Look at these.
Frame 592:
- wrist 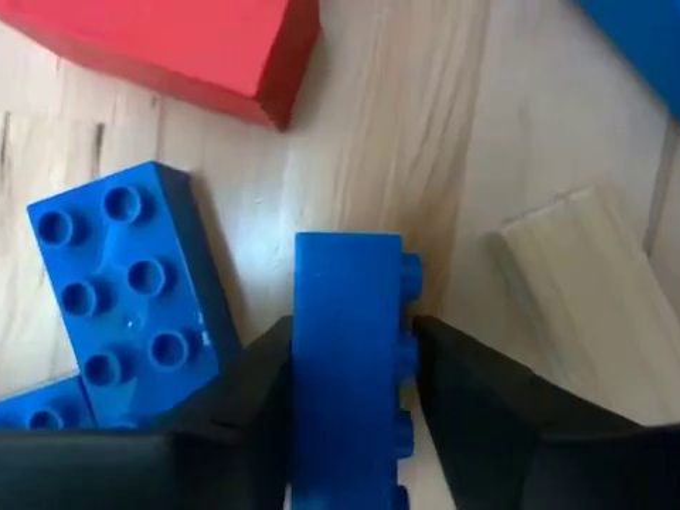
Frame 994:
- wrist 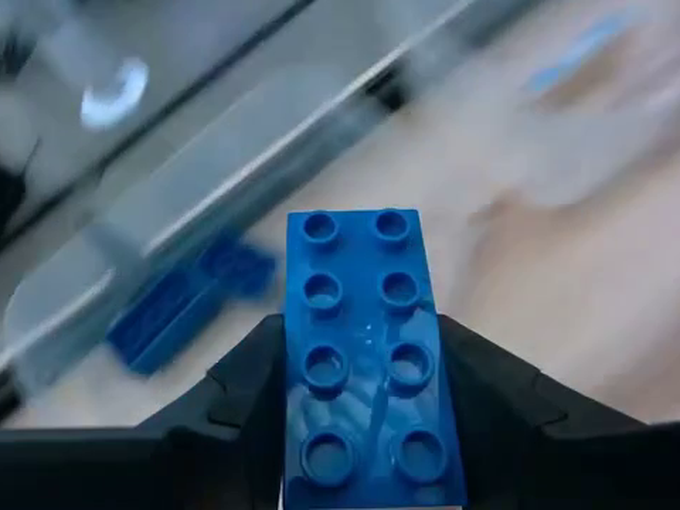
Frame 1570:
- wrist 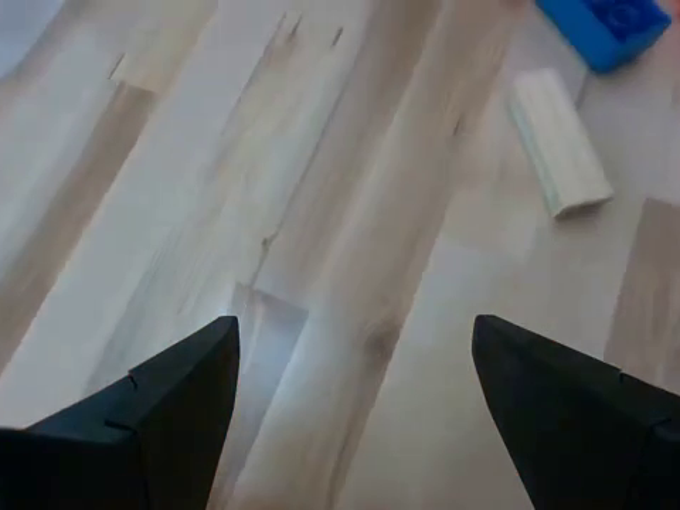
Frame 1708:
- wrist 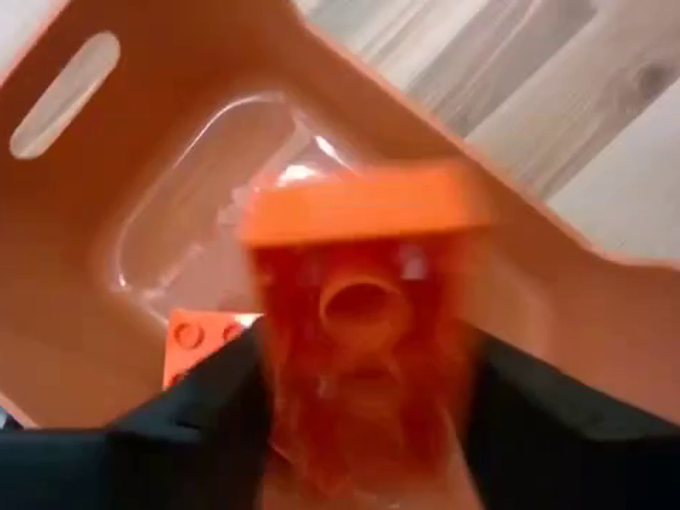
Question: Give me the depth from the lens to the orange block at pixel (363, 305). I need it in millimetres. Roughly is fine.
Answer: About 72 millimeters

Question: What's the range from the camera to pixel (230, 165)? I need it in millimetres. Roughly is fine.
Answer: About 194 millimeters

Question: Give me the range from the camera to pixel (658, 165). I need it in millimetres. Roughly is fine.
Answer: About 200 millimeters

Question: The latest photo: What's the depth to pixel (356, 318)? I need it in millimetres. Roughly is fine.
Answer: About 73 millimeters

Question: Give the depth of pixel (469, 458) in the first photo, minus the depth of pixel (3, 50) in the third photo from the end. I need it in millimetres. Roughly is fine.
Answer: -2092 millimeters

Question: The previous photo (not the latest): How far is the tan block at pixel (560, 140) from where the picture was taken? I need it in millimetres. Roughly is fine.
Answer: About 228 millimeters

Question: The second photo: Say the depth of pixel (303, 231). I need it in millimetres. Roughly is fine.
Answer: About 105 millimeters

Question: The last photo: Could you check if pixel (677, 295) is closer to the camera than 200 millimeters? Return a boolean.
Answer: True

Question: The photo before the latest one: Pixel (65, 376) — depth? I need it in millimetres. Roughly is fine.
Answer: About 215 millimeters

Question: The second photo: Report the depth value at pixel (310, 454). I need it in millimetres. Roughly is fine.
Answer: About 79 millimeters

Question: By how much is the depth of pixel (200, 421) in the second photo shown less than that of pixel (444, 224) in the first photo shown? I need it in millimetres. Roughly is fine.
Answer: 56 millimeters

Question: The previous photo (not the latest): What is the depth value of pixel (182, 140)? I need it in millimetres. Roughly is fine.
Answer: About 252 millimeters

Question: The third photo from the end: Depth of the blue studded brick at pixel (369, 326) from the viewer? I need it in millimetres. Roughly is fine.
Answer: About 94 millimeters

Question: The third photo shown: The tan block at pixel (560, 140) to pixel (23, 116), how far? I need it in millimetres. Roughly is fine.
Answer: About 299 millimeters

